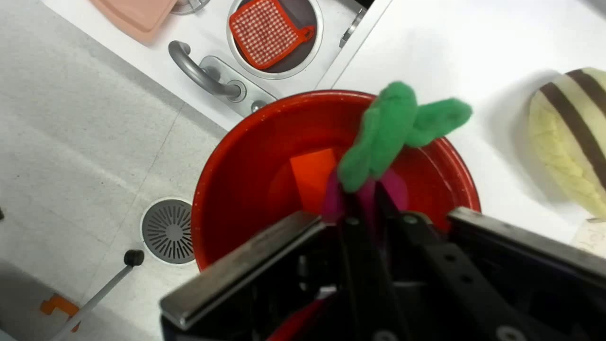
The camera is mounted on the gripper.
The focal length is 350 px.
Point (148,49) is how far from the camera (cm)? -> Its depth is about 62.1 centimeters.
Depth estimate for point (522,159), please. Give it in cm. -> The camera is 22.8 centimeters from point (522,159).
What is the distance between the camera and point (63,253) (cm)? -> The camera is 127.4 centimeters from point (63,253).
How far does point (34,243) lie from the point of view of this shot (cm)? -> Approximately 127.4 centimeters.
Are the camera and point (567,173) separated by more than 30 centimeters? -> nope
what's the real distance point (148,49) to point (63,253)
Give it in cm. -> That's roughly 102.8 centimeters.
